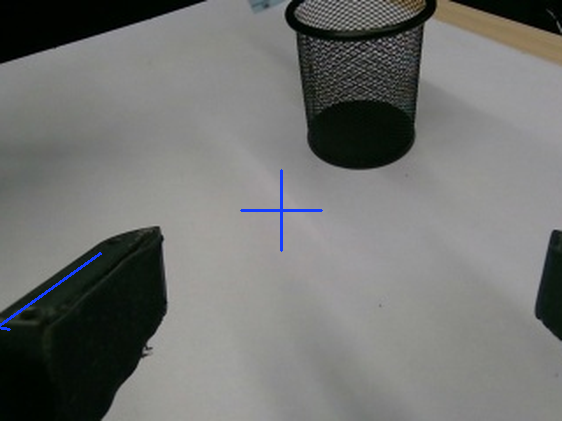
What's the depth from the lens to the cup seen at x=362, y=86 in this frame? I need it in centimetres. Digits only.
22.9
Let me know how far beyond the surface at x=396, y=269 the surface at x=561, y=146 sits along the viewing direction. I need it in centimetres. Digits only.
4.0
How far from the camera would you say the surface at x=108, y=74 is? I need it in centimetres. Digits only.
44.5
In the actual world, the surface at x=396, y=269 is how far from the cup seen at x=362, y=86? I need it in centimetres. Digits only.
11.1
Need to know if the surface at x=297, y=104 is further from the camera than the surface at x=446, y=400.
Yes.
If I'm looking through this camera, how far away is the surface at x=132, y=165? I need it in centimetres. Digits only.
32.0
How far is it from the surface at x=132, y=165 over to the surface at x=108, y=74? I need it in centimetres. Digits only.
18.7
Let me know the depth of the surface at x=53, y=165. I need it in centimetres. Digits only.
33.8
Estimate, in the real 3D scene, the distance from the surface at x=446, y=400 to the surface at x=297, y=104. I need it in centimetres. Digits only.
25.9
